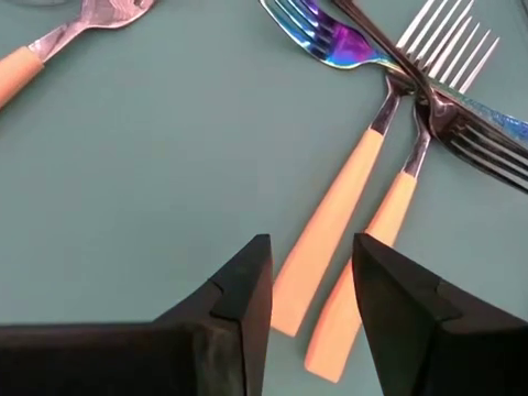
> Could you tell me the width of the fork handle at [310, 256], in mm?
About 17 millimeters across.
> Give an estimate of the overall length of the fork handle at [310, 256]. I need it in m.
It measures roughly 0.11 meters.
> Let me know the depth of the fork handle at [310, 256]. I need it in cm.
Roughly 17 centimeters.
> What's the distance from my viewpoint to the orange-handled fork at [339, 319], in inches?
7 inches or so.
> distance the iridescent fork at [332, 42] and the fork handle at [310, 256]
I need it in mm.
114 millimeters
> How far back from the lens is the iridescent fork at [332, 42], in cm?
Close to 19 centimeters.
